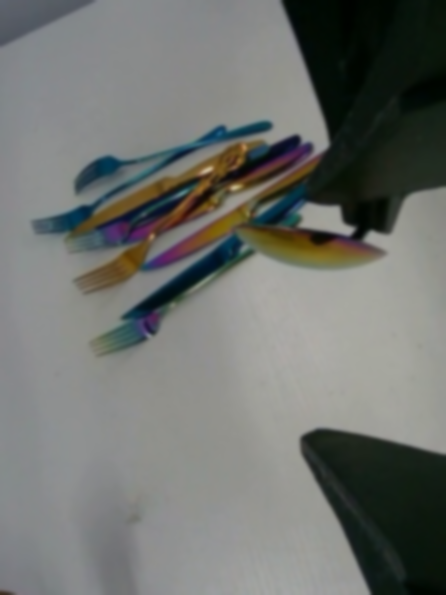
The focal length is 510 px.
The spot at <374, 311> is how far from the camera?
Roughly 39.2 centimetres.
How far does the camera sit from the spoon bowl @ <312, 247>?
Roughly 12.8 centimetres.
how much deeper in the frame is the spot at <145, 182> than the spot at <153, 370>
Roughly 8.5 centimetres.
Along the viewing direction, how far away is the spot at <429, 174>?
Roughly 11.7 centimetres.
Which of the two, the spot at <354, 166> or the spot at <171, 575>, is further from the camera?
The spot at <171, 575>.
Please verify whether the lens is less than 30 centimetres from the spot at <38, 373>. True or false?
False.
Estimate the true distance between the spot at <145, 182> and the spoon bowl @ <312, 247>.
Roughly 40.8 centimetres.
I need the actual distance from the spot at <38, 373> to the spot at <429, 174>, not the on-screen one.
Roughly 40.9 centimetres.
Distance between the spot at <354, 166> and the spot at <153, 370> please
Roughly 33.8 centimetres.
